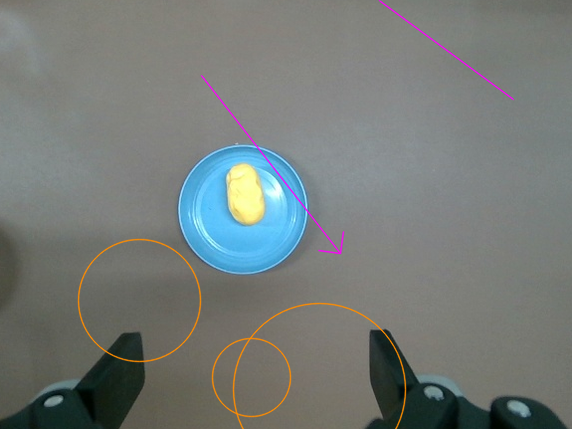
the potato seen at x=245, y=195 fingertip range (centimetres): 41.1
